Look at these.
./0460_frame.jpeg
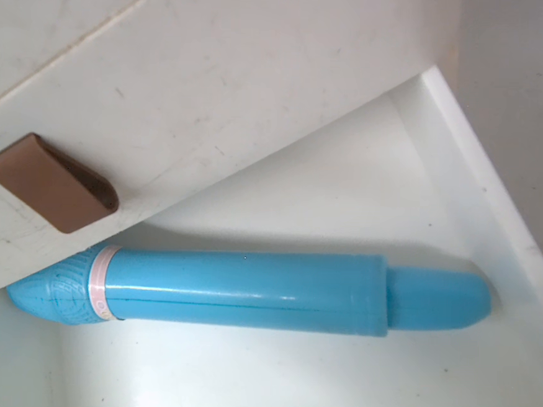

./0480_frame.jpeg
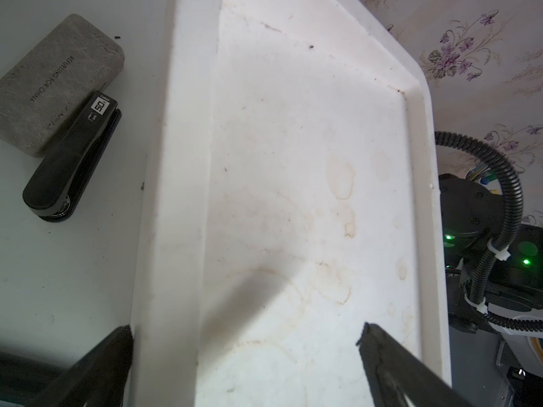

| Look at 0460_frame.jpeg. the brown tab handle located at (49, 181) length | 1.4 in. |
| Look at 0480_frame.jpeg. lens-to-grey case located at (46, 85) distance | 10.2 in. |
